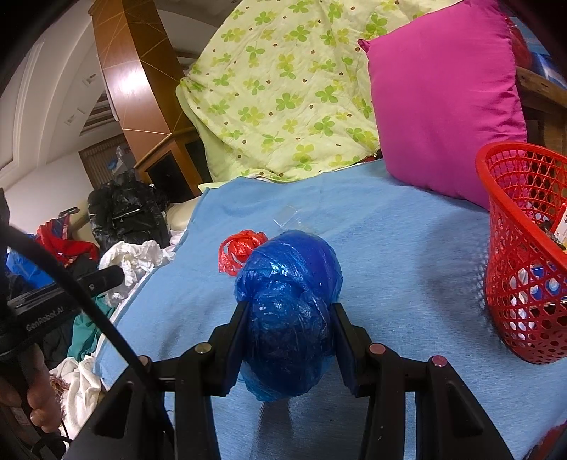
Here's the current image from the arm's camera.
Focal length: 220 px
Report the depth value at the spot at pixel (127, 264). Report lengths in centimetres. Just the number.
16

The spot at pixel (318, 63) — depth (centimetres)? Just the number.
72

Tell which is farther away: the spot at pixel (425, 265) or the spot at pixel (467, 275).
spot at pixel (425, 265)

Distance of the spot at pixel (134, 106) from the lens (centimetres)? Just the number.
83

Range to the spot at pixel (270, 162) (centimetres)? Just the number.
90

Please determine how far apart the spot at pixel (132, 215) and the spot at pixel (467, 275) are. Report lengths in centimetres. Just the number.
112

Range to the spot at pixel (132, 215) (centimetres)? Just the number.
80

